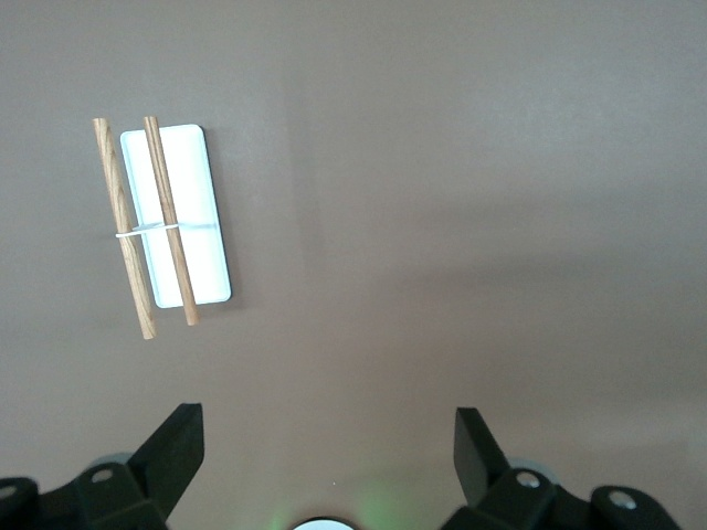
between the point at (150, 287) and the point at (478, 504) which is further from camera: point at (150, 287)
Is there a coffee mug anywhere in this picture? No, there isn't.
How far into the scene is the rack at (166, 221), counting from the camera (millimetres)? 485
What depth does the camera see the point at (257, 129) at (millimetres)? 565
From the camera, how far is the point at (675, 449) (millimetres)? 705
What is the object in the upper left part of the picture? A white plate-like piece with two wooden rods
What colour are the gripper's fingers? The gripper's fingers are black.
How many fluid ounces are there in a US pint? 16 fluid ounces
